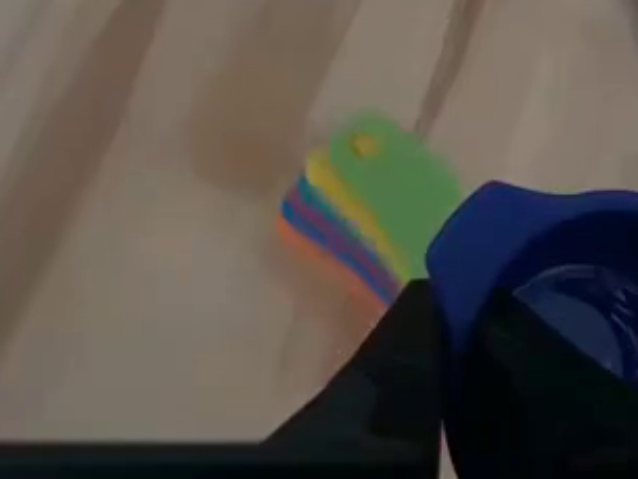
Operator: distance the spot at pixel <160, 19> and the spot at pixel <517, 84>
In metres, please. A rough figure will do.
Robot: Straight line: 0.17 m.
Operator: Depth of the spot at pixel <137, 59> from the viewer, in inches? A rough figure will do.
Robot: Roughly 11 in from the viewpoint.
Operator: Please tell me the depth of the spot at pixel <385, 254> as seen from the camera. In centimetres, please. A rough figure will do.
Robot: 23 cm or so.
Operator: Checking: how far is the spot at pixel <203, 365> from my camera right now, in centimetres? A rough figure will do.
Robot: 27 cm or so.
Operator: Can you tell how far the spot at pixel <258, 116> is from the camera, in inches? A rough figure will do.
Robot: Looks like 12 in.
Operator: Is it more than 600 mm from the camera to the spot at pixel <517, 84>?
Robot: no
